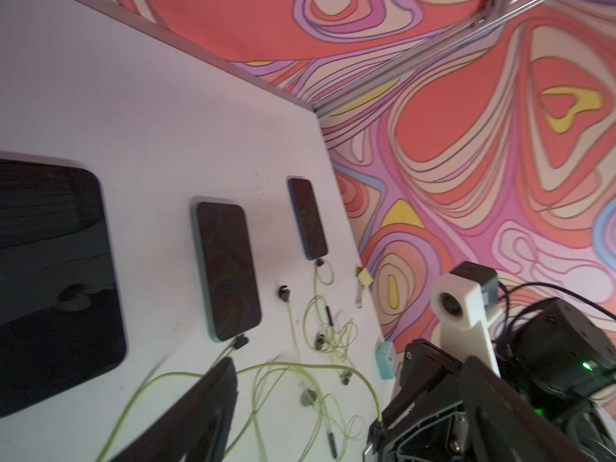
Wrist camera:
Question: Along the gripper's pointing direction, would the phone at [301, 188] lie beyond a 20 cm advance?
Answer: Yes

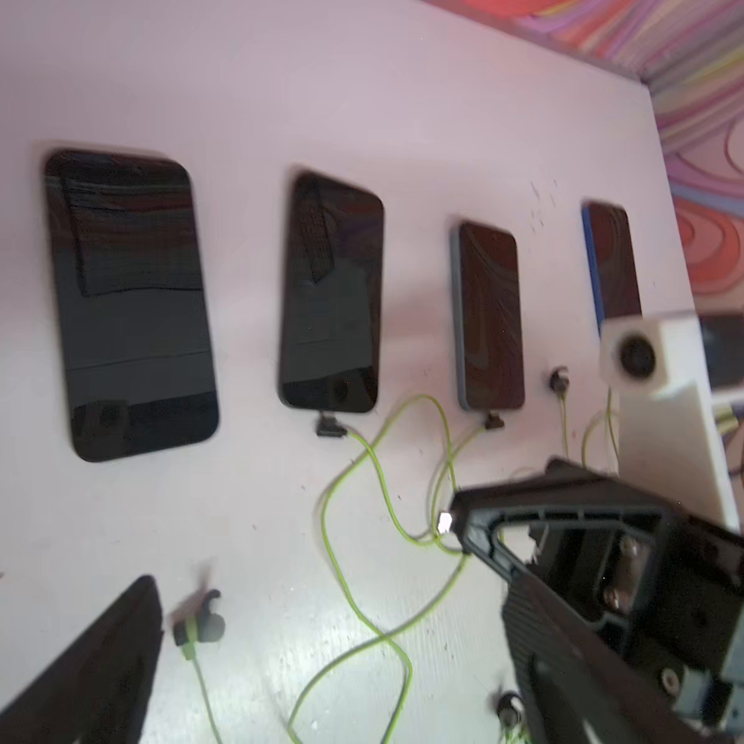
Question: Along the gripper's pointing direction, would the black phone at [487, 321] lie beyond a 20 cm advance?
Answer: Yes

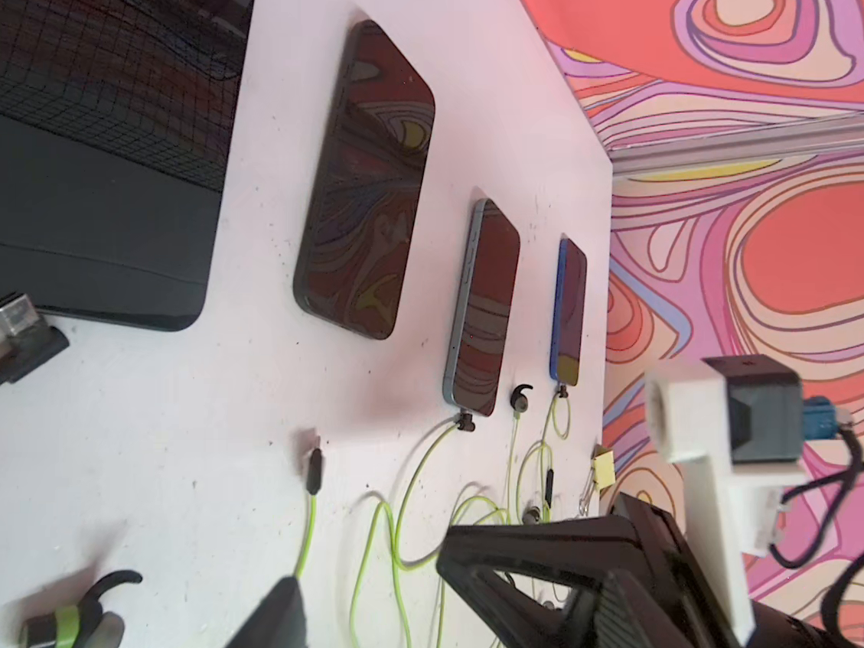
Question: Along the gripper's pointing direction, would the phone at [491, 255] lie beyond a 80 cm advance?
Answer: No

